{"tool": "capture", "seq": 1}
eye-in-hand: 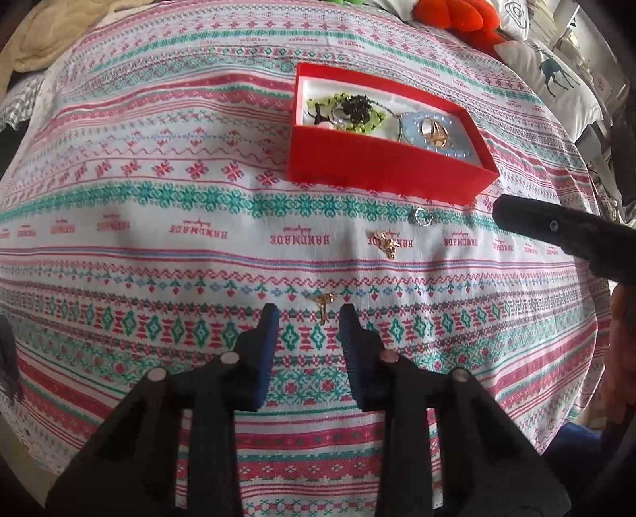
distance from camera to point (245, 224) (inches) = 6.4
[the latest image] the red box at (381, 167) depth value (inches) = 6.5
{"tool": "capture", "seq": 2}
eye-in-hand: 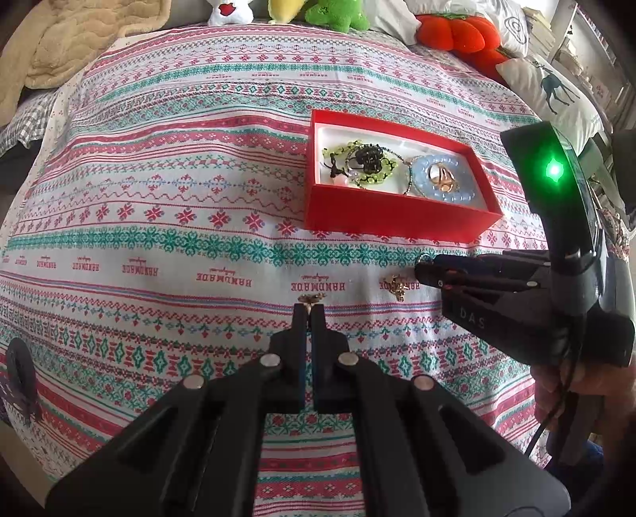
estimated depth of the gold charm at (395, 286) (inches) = 7.4
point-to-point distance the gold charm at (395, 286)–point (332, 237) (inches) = 2.6
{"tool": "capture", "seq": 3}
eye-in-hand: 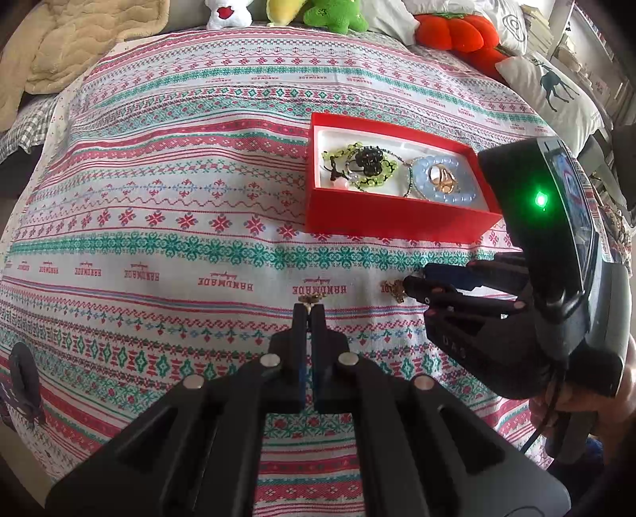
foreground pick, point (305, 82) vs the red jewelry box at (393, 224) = red jewelry box at (393, 224)
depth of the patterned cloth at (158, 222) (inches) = 6.7
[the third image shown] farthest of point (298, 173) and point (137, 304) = point (298, 173)
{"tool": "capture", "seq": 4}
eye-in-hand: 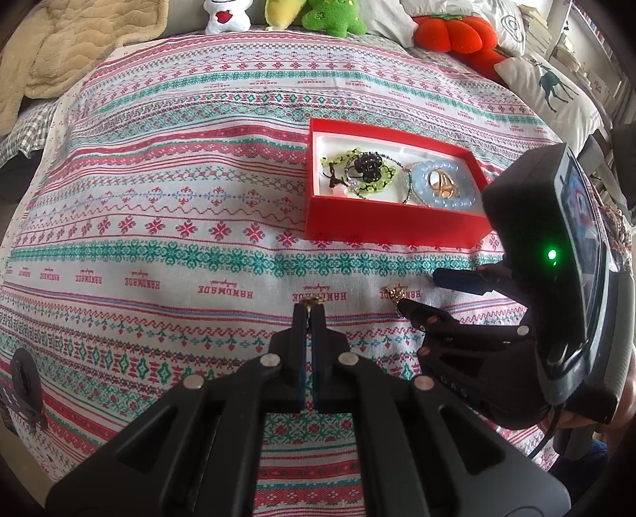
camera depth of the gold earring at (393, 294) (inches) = 7.3
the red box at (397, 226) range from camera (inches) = 7.2
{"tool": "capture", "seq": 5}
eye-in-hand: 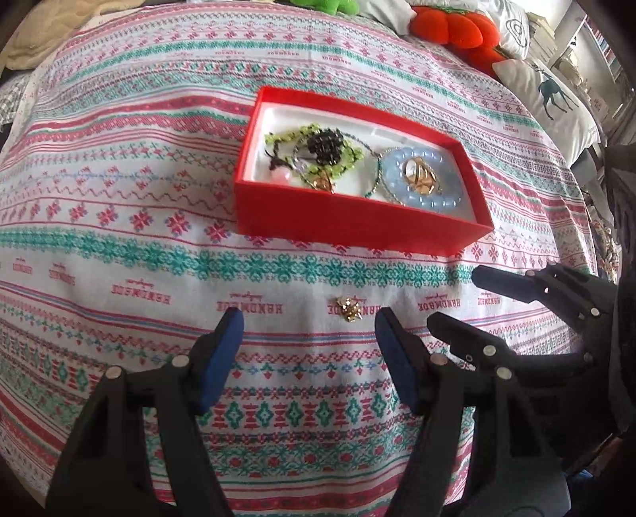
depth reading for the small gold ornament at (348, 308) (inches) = 6.0
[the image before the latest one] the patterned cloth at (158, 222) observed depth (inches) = 6.9
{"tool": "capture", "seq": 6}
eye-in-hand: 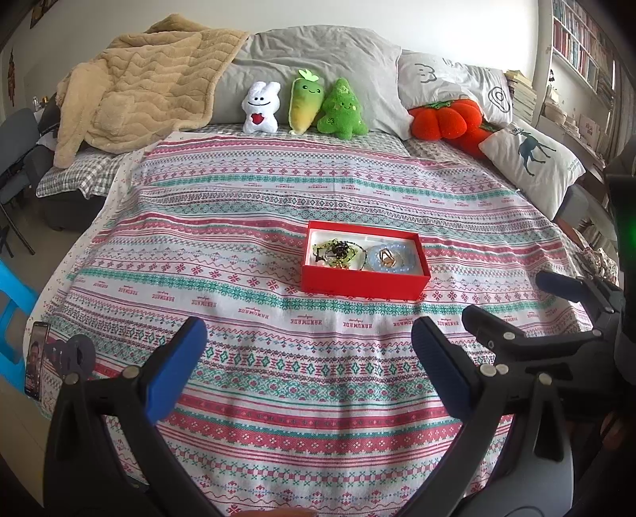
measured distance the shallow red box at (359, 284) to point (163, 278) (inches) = 11.1
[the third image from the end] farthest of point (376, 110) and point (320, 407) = point (376, 110)
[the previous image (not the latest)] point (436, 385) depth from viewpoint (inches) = 2.5
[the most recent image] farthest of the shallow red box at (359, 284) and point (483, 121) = point (483, 121)
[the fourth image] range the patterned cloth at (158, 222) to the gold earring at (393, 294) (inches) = 7.9
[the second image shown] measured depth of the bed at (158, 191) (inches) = 7.0
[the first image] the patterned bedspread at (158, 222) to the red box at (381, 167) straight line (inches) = 6.3
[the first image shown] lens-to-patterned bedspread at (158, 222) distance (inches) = 5.6
